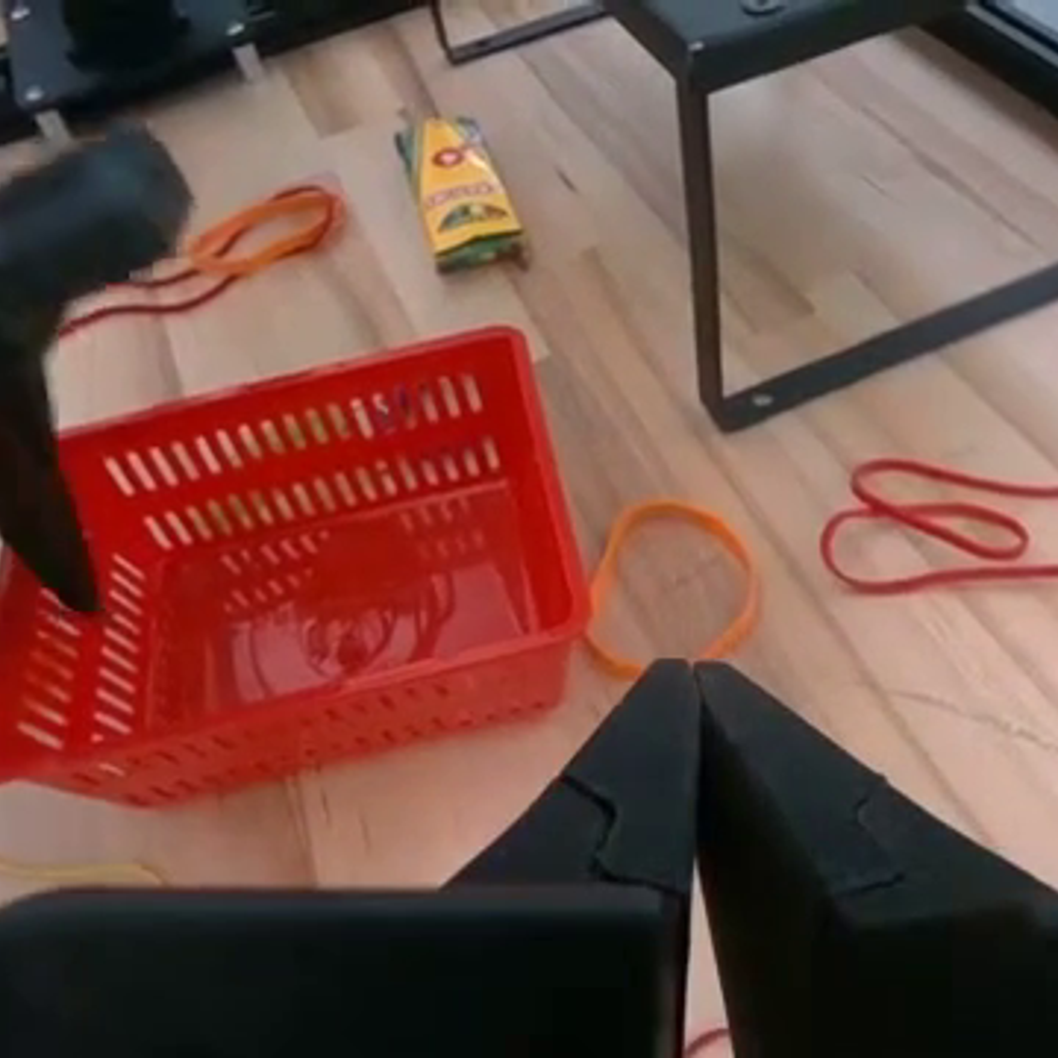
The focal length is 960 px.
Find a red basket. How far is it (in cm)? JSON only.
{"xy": [345, 601], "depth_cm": 30.2}
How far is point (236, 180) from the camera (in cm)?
45.7
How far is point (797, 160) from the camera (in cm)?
41.8
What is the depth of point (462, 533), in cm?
31.2
